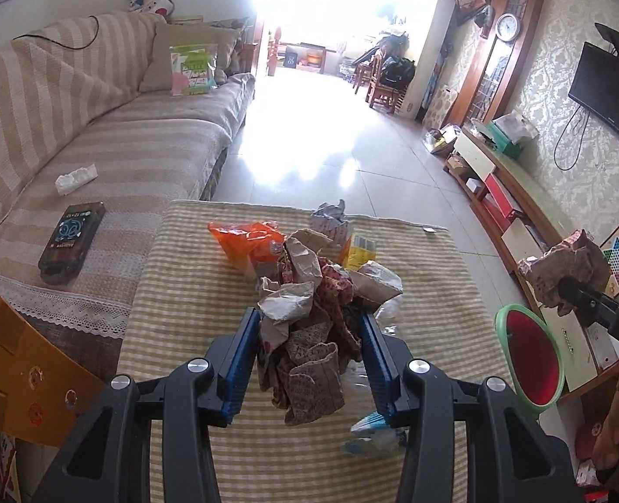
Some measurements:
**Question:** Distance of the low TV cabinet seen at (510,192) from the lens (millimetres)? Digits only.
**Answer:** 1217

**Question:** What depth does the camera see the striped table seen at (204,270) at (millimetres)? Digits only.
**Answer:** 336

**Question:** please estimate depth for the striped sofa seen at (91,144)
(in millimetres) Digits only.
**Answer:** 608

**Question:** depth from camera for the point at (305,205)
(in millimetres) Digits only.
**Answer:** 1204

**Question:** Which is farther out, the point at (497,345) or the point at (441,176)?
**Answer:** point at (441,176)

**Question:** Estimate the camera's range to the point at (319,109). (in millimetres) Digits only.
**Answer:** 2239

